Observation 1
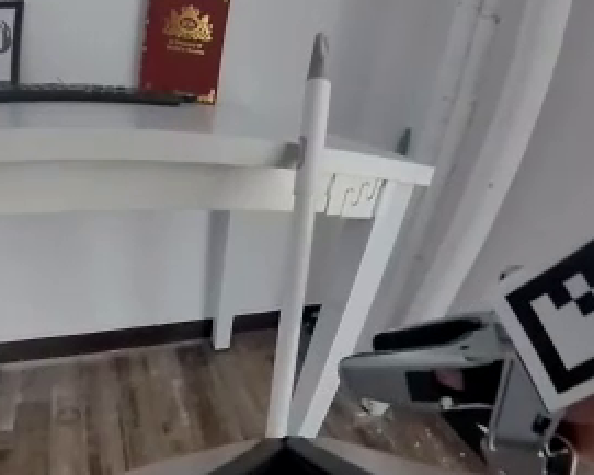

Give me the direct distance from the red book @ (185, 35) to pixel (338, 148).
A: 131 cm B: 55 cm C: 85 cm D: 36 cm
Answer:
B
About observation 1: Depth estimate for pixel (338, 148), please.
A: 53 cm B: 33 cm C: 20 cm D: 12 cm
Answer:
B
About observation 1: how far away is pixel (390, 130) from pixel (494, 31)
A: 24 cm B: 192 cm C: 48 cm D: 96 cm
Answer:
C
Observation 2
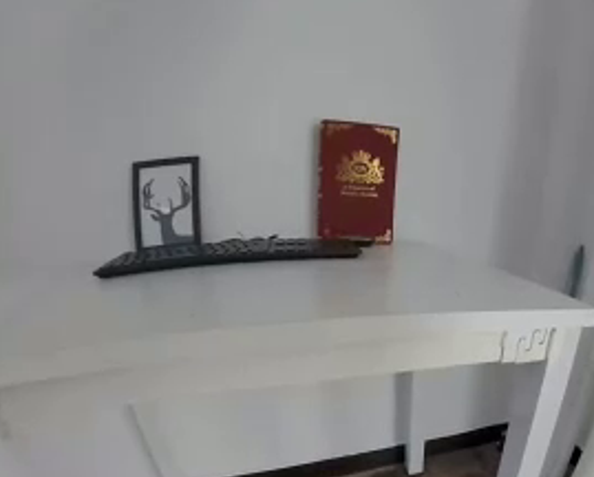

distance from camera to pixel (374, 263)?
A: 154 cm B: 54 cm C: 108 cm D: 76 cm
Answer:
B
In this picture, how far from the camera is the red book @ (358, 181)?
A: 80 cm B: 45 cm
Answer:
A
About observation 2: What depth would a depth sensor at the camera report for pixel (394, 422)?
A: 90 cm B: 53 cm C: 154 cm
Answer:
A
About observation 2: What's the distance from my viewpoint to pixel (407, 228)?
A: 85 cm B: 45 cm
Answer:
A
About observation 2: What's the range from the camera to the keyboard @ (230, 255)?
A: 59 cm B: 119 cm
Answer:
A
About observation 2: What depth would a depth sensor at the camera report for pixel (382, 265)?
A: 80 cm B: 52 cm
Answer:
B
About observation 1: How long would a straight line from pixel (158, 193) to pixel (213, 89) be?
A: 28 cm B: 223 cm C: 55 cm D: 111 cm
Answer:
C
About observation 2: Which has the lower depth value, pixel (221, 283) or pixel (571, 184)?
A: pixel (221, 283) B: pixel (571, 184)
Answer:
A
